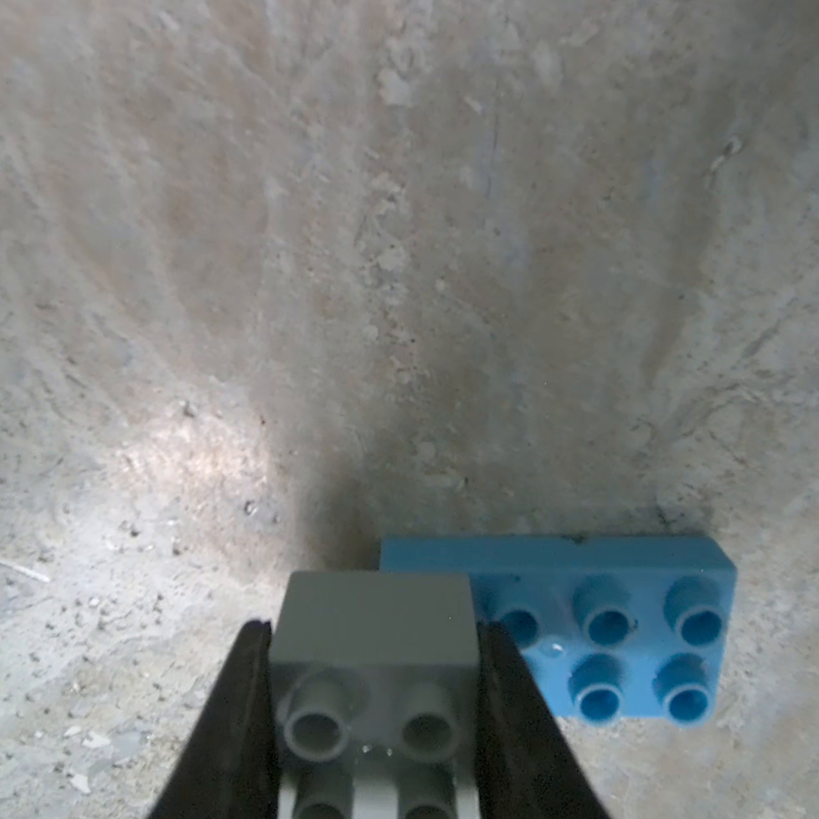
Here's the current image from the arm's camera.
**Question:** A person stands across from the camera looking straight at it. To that person, is the grey square four-stud brick @ (374, 672) on the left or right side of the light blue oblong brick @ (598, 637)?
**Answer:** right

**Question:** To slide the grey square four-stud brick @ (374, 672) horizontally in the image until it touches the light blue oblong brick @ (598, 637), which way does the grey square four-stud brick @ (374, 672) move, left or right?
**Answer:** right

